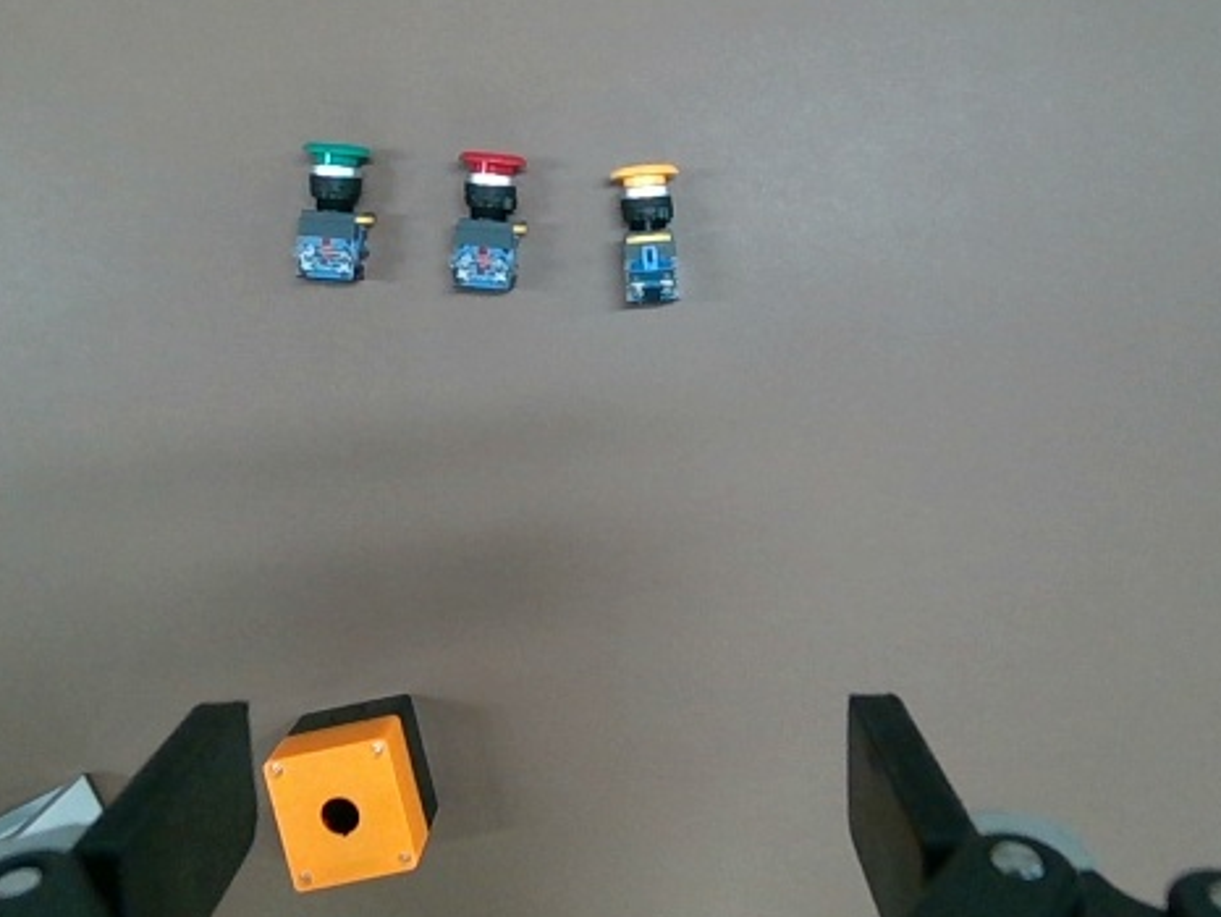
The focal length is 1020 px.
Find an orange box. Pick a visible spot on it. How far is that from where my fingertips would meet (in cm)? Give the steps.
Where the fingertips would meet: pixel (549, 716), depth ≈ 16.4 cm
Orange box: pixel (352, 789), depth ≈ 56.3 cm
Forward = object depth - fingertip depth = 56.3 - 16.4 = 39.9 cm
Right of the fingertips ≈ -13.7 cm
Down from the fingertips ≈ 18.7 cm
Distance = √(forward² + right² + down²) = √(39.9² + (-13.7)² + 18.7²) = 46.1 cm
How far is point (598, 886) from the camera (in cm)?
63.2
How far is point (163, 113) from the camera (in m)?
0.599
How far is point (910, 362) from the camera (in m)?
0.603
